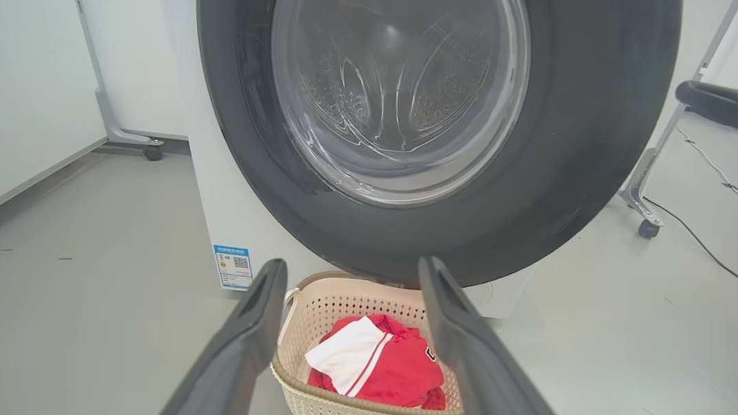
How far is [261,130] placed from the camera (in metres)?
0.470

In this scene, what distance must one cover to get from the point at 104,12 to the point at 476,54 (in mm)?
1037

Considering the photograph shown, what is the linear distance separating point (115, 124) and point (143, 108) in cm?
12.2

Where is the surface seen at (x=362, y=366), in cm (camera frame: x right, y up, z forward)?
(-0.8, -22.8, 46.7)

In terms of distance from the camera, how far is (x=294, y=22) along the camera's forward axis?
0.446 meters

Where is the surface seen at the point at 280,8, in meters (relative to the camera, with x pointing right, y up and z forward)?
(-0.112, 0.251, 0.433)

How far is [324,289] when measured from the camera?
54.7 cm

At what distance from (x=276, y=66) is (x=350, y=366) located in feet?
1.402

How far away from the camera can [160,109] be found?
1014mm

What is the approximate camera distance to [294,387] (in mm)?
386

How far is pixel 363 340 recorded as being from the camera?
49.7 cm

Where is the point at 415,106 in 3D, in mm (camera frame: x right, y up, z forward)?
(68, 148, 511)

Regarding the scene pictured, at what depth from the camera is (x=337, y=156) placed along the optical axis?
0.519 metres

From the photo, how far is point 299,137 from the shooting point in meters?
0.492

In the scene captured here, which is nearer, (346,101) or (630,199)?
(346,101)

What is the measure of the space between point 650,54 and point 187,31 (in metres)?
0.486

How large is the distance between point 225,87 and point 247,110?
3.9 cm

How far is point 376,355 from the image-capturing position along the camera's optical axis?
18.85 inches

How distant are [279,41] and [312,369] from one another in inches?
18.02
